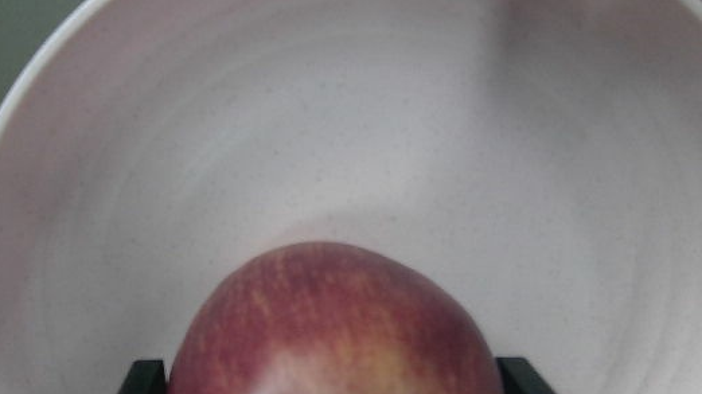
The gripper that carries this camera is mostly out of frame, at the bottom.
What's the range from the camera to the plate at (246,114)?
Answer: roughly 5.9 inches
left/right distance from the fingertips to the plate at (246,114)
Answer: 0.8 inches left
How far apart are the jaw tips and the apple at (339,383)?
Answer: roughly 2.2 inches
